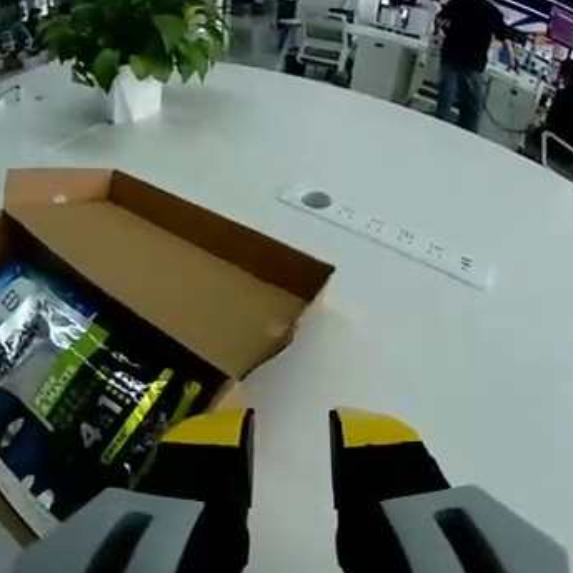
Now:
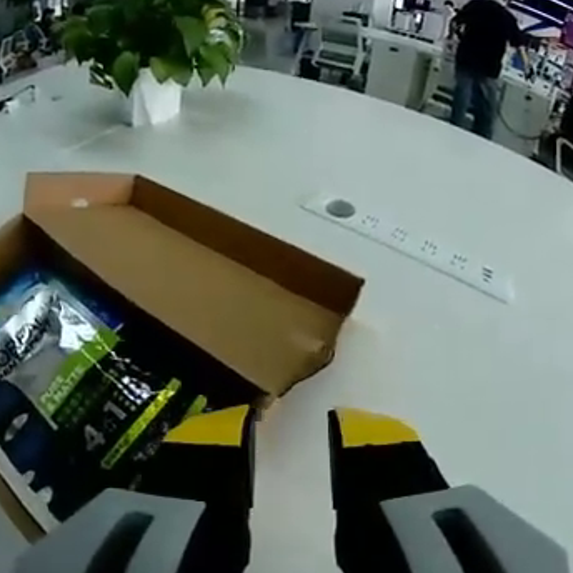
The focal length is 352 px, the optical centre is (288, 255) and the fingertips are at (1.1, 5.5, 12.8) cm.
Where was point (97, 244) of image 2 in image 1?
[75, 238]
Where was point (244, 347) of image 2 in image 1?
[216, 336]
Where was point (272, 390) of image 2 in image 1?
[233, 374]
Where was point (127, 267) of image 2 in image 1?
[102, 259]
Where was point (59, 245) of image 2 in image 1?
[38, 240]
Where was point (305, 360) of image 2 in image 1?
[270, 345]
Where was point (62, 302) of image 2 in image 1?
[49, 305]
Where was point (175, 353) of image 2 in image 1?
[147, 342]
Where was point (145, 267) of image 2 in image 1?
[120, 259]
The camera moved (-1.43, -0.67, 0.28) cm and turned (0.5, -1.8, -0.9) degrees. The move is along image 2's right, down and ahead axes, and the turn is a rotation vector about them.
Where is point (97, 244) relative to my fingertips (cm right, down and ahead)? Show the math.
Same point in image 1: (75, 238)
Lens distortion: too large to triangulate
Depth by eye: about 27.1 cm
Right of the camera: about -16.5 cm
Down from the camera: about -1.0 cm
From the fingertips = (right, down, depth) - fingertips = (-16.5, -1.0, 27.1) - (1.1, 5.5, 12.8) = (-17.6, -6.5, 14.3) cm
Between the fingers? no
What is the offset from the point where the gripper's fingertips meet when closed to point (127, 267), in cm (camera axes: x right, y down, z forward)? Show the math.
Same point in image 1: (102, 259)
Lens distortion: too large to triangulate
Depth by eye: about 25.4 cm
Right of the camera: about -12.6 cm
Down from the camera: about 0.9 cm
From the fingertips = (right, down, depth) - fingertips = (-12.6, 0.9, 25.4) - (1.1, 5.5, 12.8) = (-13.7, -4.6, 12.6) cm
Between the fingers? no
